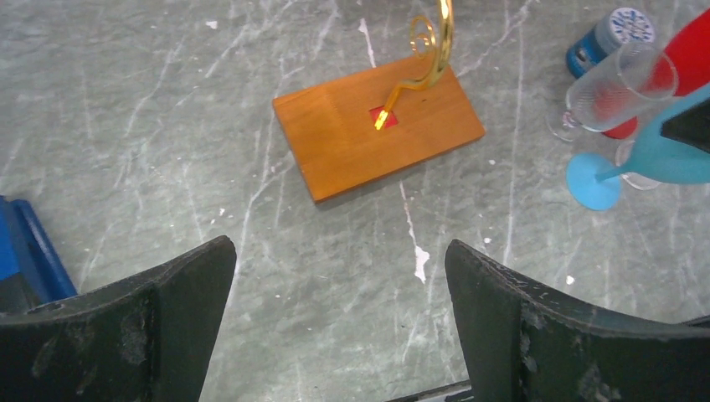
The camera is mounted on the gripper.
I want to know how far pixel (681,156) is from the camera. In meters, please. 0.306 m
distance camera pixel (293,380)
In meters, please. 0.335 m
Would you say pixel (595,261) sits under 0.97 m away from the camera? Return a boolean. True
